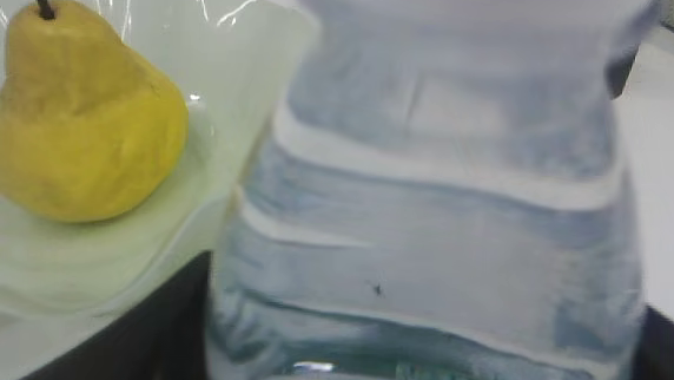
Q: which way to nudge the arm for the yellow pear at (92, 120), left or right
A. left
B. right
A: A. left
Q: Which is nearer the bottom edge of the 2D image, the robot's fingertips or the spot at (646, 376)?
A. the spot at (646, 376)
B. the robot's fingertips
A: A. the spot at (646, 376)
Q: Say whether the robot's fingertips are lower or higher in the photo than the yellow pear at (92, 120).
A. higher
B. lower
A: B. lower
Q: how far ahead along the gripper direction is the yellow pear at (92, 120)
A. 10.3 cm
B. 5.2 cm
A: A. 10.3 cm
